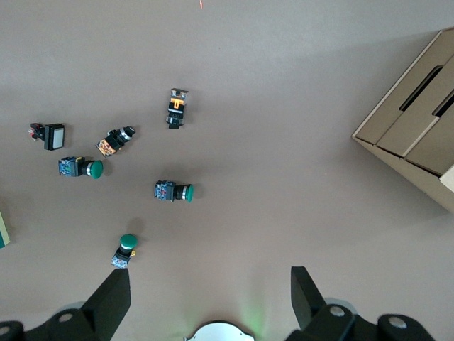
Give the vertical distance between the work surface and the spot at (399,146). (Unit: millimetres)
150 mm
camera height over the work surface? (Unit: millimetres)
557 mm
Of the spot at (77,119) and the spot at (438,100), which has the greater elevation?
The spot at (438,100)
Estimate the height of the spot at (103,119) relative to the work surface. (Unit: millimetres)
0 mm
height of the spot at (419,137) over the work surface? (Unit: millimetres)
169 mm
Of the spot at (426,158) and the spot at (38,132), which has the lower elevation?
The spot at (38,132)
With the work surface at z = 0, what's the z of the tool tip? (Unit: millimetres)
422 mm
